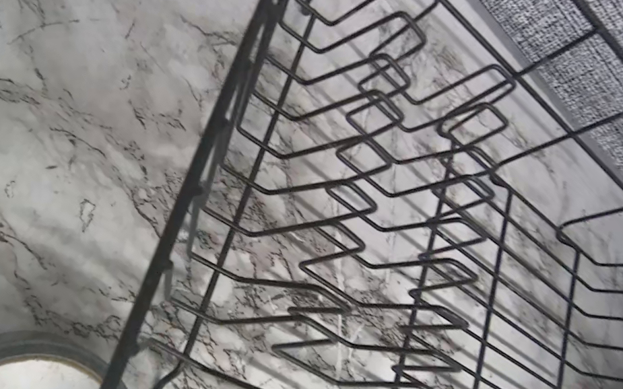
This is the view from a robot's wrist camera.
Is the surface at x=578, y=324 farther from the camera than the surface at x=137, y=371, or is it the other way around?
surface at x=578, y=324

Please report the distance between the lens and the surface at x=456, y=61. Give it in millimetres.
436

Now determine: the surface at x=448, y=68 or the surface at x=212, y=262, which is farther from the camera?
surface at x=448, y=68

Of the surface at x=421, y=221 and the surface at x=589, y=120, which lies nearer to the camera?
surface at x=421, y=221

Now find how far the surface at x=421, y=221 is from the surface at x=137, y=371. Give it in millimetres.
242

